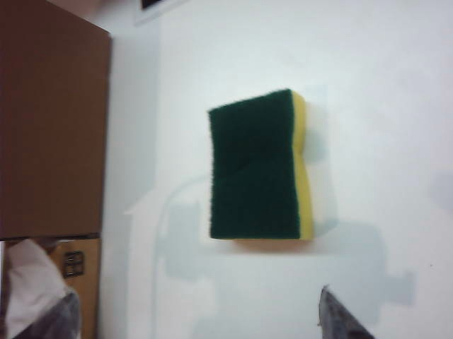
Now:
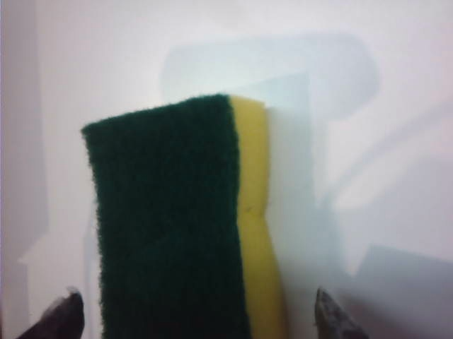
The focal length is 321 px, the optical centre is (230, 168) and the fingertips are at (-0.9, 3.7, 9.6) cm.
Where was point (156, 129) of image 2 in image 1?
[251, 108]
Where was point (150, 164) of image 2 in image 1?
[246, 126]
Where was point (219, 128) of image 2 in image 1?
[286, 104]
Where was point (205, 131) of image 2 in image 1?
[278, 106]
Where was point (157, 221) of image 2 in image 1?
[248, 154]
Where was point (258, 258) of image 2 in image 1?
[300, 176]
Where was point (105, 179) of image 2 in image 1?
[218, 136]
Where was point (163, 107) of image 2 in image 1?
[256, 97]
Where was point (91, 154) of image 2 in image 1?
[212, 124]
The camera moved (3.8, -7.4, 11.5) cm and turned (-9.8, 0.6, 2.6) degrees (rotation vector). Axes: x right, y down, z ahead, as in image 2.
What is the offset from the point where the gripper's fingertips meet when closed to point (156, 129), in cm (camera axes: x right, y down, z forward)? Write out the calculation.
Match in image 1: (251, 108)
Lens distortion: small
With the camera's turn undone = (251, 108) rotated by (9.8, -0.6, -2.6) degrees = (244, 48)
Shift in x = 244 - 156 = 88 px
Pixels from centre = 244 - 230 = 14 px
Depth = (focal length * move right - pixels from centre * move ahead) / shift = (321 * 3.8 - 14 * 11.5) / 88 = (1219.8 - 161) / 88 = 1058.8 / 88 = 12.0 cm
Right of the camera = (x - centre x) * depth / focal length = (156 - 230) * 12.0 / 321 = -2.8 cm
Down from the camera = (y - centre y) * depth / focal length = (129 - 168) * 12.0 / 321 = -1.5 cm
Offset = (right, down, depth) - fingertips = (-2.8, -1.5, 12.0) - (-0.9, 3.7, 9.6) = (-1.9, -5.2, 2.4) cm
Between the fingers? no
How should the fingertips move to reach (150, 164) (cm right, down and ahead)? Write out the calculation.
Match in image 1: (246, 126)
Lens distortion: small
With the camera's turn undone = (246, 126) rotated by (9.8, -0.6, -2.6) degrees = (240, 68)
Shift in y = 68 - 164 = -96 px
Pixels from centre = 68 - 168 = -100 px
Depth = (focal length * move down - pixels from centre * move ahead) / shift = (321 * (-7.4) - (-100) * 11.5) / (-96) = (-2375.4 - (-1150)) / (-96) = -1225.4 / (-96) = 12.8 cm
Right of the camera = (x - centre x) * depth / focal length = (150 - 230) * 12.8 / 321 = -3.2 cm
Down from the camera = (y - centre y) * depth / focal length = (164 - 168) * 12.8 / 321 = -0.2 cm
Offset = (right, down, depth) - fingertips = (-3.2, -0.2, 12.8) - (-0.9, 3.7, 9.6) = (-2.3, -3.9, 3.2) cm
Between the fingers? no
